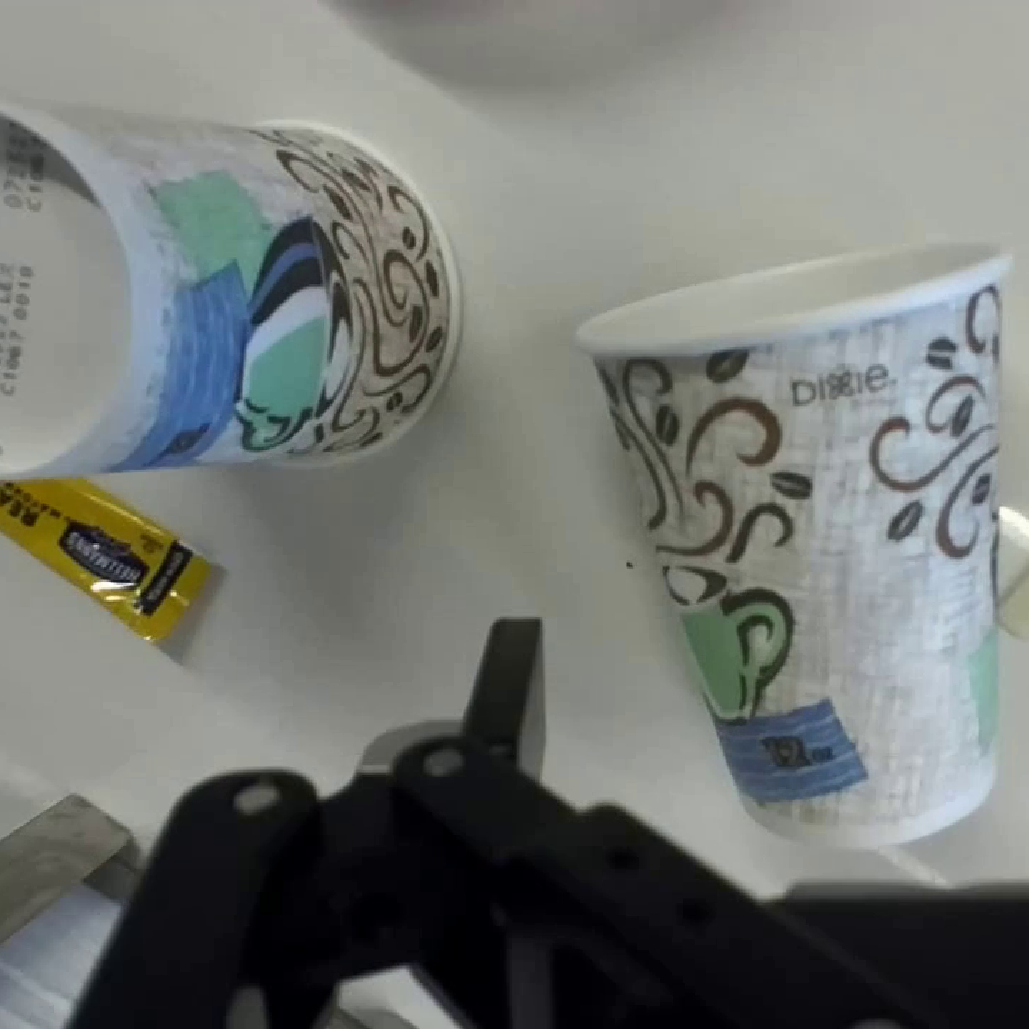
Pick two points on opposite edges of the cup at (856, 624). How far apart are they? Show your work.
Physical size ≈ 13.4 cm
Opposite edges: (787, 268), (898, 840)
Size in the image = √((898 - 787)² + (840 - 268)²) = 583 px
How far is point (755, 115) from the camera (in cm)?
24.9
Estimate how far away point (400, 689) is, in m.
0.30
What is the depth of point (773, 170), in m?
0.25
